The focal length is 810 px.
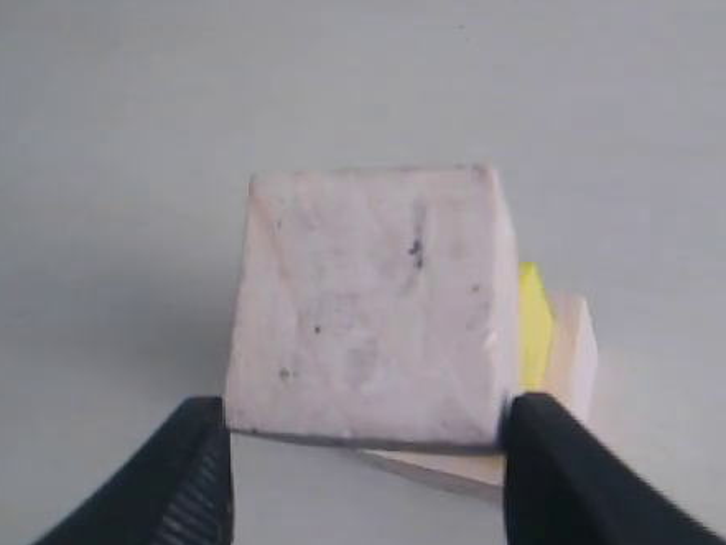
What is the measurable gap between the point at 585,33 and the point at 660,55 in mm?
45

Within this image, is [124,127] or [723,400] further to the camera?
[124,127]

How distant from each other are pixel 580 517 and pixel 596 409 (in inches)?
12.41

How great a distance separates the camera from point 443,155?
0.467 meters

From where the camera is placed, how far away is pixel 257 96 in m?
0.532

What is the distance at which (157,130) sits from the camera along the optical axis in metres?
0.551

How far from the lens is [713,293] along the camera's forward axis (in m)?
0.388

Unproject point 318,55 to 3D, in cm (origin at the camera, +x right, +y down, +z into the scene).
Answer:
(-2.9, -14.3, 52.7)

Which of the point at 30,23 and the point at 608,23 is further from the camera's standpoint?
the point at 30,23

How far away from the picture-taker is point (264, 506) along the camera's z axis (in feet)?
1.377

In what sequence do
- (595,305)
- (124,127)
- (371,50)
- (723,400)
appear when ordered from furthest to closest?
(124,127)
(371,50)
(595,305)
(723,400)

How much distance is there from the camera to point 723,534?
35.1 centimetres

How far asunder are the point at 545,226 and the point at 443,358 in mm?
335

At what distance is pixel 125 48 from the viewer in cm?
59.2

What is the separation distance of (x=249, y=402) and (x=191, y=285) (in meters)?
0.389

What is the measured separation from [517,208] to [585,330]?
117 mm

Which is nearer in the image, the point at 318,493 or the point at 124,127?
the point at 318,493

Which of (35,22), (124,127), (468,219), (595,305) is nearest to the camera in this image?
(468,219)

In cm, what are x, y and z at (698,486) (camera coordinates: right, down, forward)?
(14.5, 9.2, 35.9)

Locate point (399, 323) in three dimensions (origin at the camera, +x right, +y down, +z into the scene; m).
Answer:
(0.005, 0.007, 0.110)

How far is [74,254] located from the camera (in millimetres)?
532

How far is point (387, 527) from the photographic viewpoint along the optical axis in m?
0.091

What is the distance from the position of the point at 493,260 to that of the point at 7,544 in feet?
1.455
